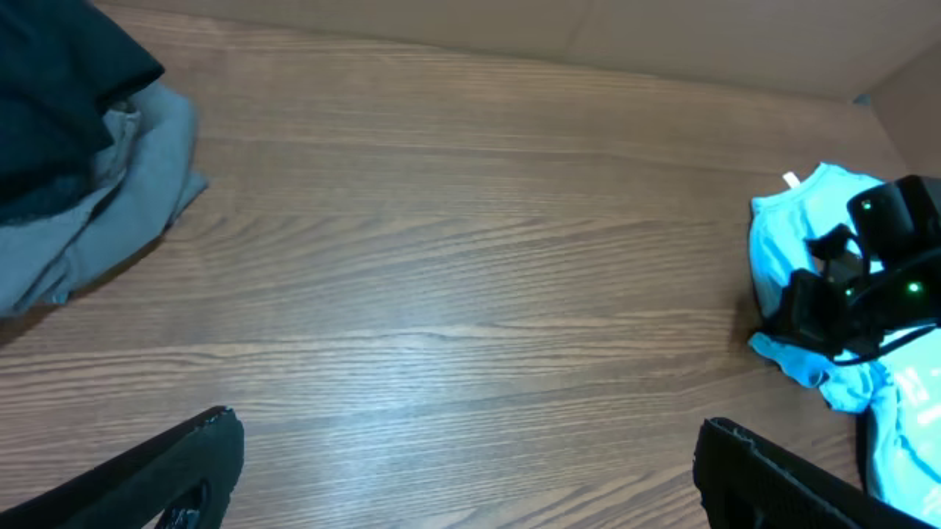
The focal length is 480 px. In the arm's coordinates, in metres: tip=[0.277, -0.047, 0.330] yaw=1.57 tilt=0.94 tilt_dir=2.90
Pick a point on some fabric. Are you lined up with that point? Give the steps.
Fabric: at (63, 249)
Going straight down, the gripper lands at: (341, 478)
Offset right in the picture ≈ -0.216 m
Offset up in the picture ≈ 0.145 m
Picture right, in the arm's axes = (cos(yaw), sin(yaw)) = (cos(1.57), sin(1.57)) = (0.001, 1.000)
Picture up, in the arm's axes = (-sin(yaw), cos(yaw)) = (-1.000, 0.001)
Move = offset right * picture right + offset up * picture up = -0.216 * (0.001, 1.000) + 0.145 * (-1.000, 0.001) = (-0.145, -0.216) m
Goal = tip + move = (0.277, -0.047) + (-0.145, -0.216) = (0.132, -0.263) m
Distance to move = sqrt((-0.145)^2 + (-0.216)^2) = 0.260 m
Lined up (within 0.02 m)? 0.260 >= 0.02, so no
